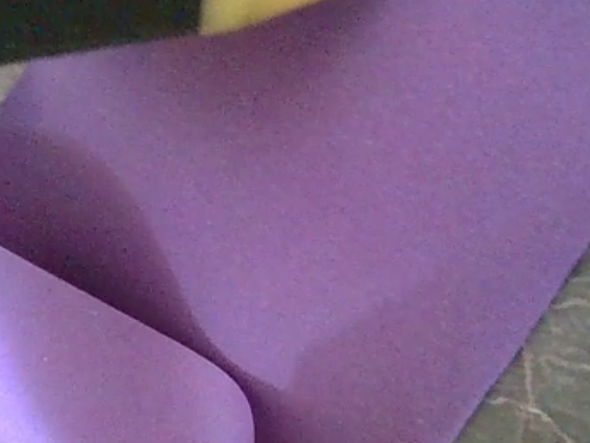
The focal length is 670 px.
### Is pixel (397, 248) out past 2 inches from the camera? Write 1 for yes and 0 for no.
1

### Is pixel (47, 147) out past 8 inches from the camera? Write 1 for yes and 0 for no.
0

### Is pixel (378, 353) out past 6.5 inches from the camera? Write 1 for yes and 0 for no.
0

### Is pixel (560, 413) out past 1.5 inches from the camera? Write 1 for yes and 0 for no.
1

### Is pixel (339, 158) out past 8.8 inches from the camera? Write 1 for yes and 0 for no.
0

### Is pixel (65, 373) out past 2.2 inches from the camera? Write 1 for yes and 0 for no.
1

